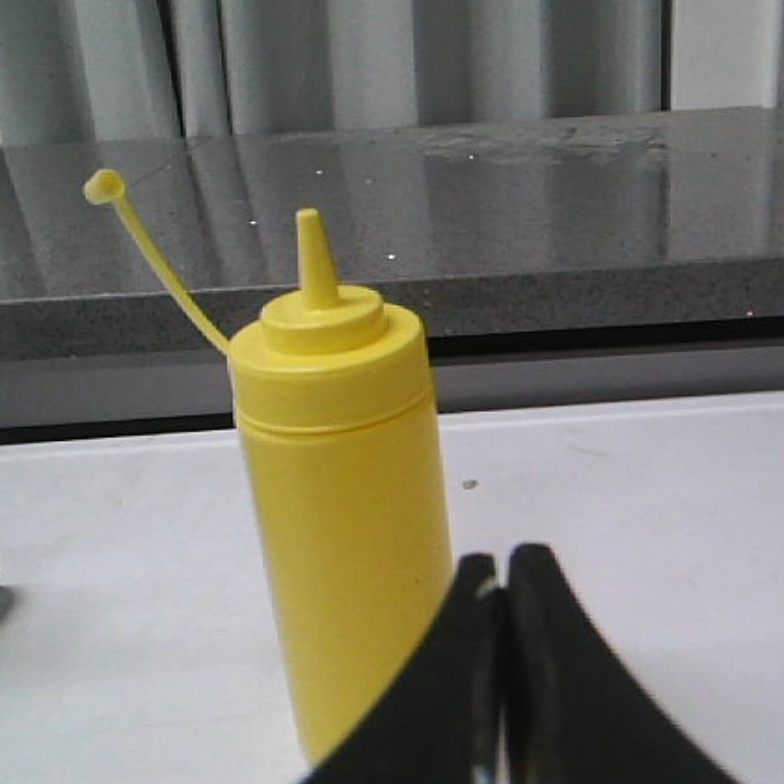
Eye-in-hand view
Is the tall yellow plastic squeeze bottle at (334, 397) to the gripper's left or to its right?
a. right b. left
b

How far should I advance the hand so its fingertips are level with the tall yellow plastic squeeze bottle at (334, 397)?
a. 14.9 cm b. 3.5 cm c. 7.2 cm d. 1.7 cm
a

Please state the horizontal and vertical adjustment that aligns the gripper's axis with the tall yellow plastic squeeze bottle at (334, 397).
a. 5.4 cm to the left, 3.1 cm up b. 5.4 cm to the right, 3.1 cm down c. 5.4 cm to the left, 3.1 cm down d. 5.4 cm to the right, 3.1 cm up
c

